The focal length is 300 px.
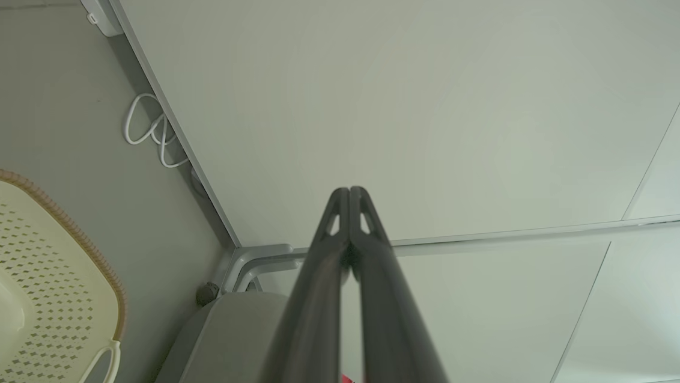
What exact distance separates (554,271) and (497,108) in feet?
2.032

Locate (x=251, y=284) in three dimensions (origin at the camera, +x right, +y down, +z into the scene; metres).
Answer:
(-0.304, 0.322, 1.055)

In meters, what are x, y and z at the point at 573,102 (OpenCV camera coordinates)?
(0.521, -0.198, 0.605)

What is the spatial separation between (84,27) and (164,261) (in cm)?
53.4

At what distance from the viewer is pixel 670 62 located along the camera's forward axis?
1.725ft

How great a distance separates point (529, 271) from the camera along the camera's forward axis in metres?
0.913

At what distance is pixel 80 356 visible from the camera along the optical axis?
1.336 feet

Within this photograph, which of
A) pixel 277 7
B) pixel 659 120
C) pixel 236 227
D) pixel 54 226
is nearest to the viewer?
pixel 54 226

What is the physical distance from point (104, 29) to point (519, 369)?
74.49 inches

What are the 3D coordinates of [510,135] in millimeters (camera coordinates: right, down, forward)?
(407, -133, 670)

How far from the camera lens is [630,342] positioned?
111.9 cm

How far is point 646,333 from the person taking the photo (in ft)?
3.520

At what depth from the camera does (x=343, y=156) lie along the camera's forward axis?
0.745 meters

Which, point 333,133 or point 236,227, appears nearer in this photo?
point 333,133

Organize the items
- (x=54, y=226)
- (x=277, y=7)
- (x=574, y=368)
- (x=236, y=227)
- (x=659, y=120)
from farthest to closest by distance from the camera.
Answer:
(x=574, y=368) → (x=236, y=227) → (x=659, y=120) → (x=277, y=7) → (x=54, y=226)

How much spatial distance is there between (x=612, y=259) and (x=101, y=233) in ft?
4.355

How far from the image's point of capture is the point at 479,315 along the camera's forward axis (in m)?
1.085

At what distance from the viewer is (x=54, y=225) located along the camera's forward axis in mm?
371

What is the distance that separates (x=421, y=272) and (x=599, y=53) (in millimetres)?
753

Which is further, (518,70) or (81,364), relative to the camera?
(518,70)

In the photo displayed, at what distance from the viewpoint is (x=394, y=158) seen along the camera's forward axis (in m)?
0.737

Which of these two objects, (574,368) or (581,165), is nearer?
(581,165)

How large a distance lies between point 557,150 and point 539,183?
0.103 m
